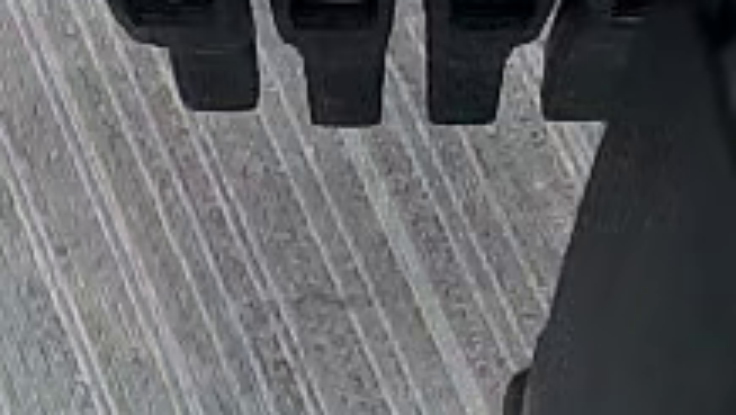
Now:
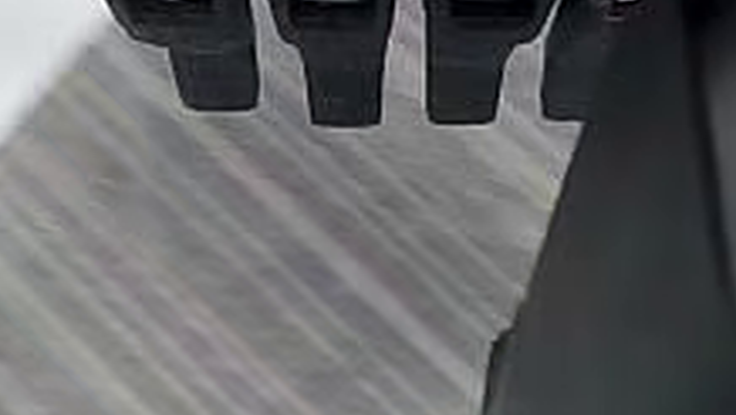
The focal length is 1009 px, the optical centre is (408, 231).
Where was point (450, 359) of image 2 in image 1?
[439, 324]
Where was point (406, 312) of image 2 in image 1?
[420, 263]
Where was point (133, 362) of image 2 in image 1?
[142, 206]
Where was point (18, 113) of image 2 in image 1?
out of view
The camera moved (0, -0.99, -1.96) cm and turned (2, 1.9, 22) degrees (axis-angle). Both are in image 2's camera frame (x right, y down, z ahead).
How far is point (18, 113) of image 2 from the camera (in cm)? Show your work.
In image 1: out of view, so can't triangulate
Depth: about 63.1 cm
